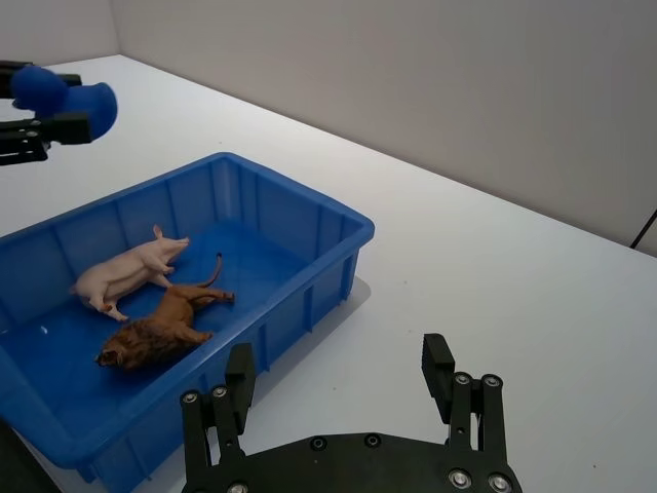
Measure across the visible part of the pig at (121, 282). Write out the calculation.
Real size ≈ 8.4 cm
Edge pixels: (90, 307), (176, 239)
Size in pixels = √((176 − 90)² + (307 − 239)²) = 110 px
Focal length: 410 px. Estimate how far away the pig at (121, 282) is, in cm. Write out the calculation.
Distance = focal length × real size ÷ size in pixels = 410 × 8.4 ÷ 110 = 31.3 cm
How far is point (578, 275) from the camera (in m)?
0.398
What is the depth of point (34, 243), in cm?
27.6
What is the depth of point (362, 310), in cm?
33.9
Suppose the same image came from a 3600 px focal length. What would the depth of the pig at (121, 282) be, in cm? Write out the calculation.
Distance = focal length × real size ÷ size in pixels = 3600 × 8.4 ÷ 110 = 274.9 cm
